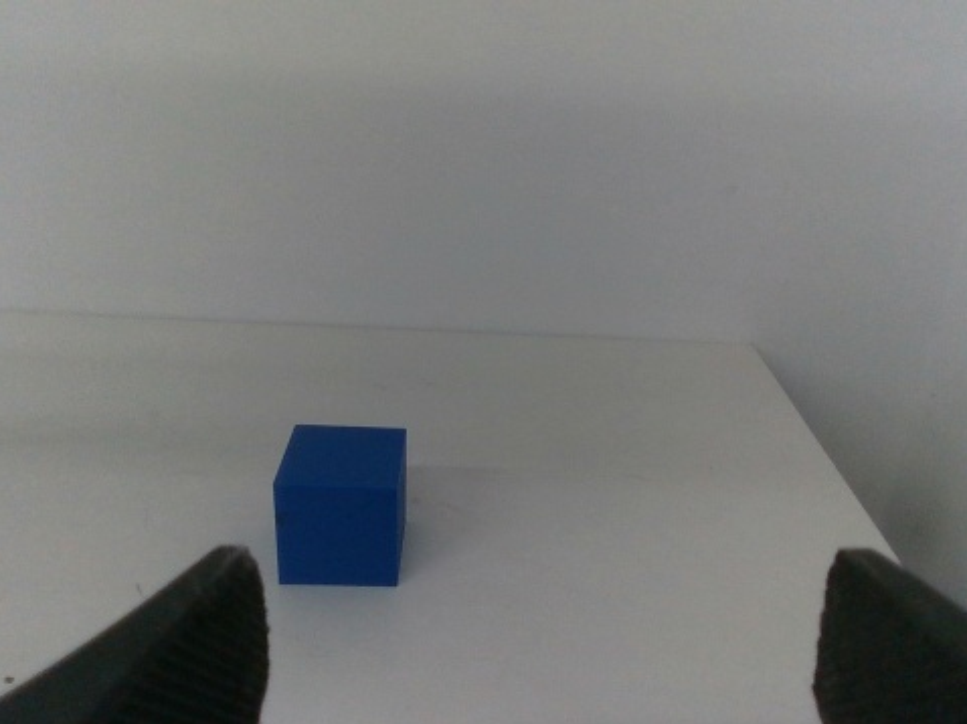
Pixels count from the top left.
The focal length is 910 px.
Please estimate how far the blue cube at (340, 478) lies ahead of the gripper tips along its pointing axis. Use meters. I'd say 0.236 meters.
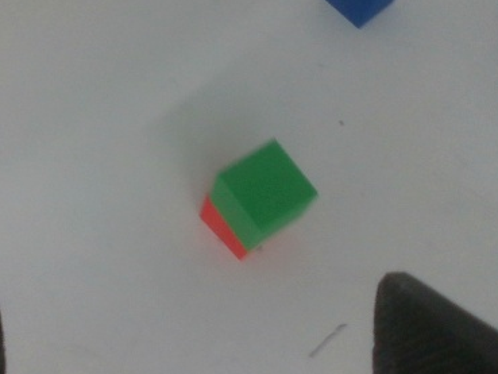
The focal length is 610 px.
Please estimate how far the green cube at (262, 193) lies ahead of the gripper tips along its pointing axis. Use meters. I'd say 0.267 meters.
